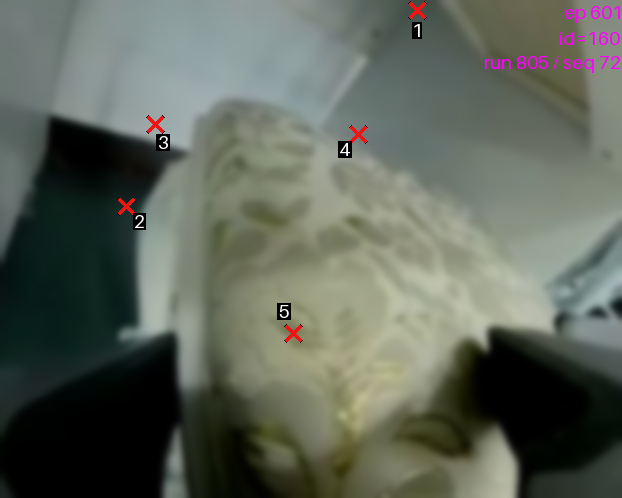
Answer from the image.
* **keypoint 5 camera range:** 8.7 cm
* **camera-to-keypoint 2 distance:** 54.4 cm
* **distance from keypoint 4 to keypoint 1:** 30.9 cm
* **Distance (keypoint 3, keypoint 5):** 63.4 cm
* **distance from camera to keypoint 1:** 45.1 cm
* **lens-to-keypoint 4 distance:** 57.9 cm
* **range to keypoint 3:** 54.5 cm
